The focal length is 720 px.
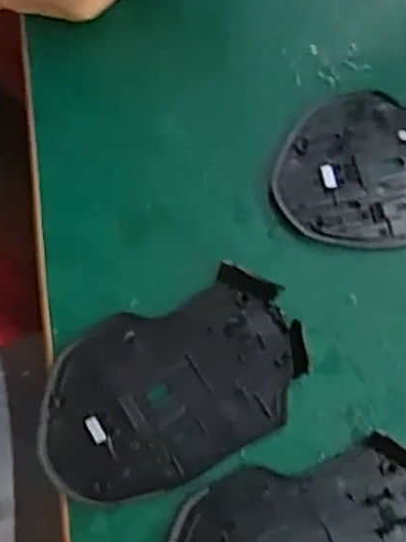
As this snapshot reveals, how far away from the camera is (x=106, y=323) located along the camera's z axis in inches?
12.25

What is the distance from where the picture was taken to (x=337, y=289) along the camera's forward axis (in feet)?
1.02

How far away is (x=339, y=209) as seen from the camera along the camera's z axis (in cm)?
32.0

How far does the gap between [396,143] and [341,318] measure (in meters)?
0.09

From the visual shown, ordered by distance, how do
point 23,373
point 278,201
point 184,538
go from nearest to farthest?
point 184,538, point 278,201, point 23,373

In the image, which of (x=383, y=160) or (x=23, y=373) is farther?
(x=23, y=373)

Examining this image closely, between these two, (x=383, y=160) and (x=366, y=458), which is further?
(x=383, y=160)

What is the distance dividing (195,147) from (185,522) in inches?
6.47

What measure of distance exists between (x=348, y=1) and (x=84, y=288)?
19.3cm

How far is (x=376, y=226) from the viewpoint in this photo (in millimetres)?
317

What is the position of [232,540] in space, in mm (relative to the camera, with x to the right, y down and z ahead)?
(12, 106, 280)

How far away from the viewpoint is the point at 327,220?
0.32m

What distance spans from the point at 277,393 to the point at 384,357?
1.91 inches

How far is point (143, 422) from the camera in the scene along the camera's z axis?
297 mm

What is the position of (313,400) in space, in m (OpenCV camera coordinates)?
(0.046, 0.054, 0.296)

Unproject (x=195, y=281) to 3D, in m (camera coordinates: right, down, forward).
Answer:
(-0.003, 0.004, 0.314)

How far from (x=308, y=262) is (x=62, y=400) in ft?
0.40

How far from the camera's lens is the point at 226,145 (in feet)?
1.09

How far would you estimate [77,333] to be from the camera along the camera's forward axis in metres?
0.31

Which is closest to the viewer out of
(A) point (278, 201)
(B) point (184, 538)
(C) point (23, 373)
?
(B) point (184, 538)

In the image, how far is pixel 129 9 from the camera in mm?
353

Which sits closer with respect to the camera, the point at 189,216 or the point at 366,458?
the point at 366,458
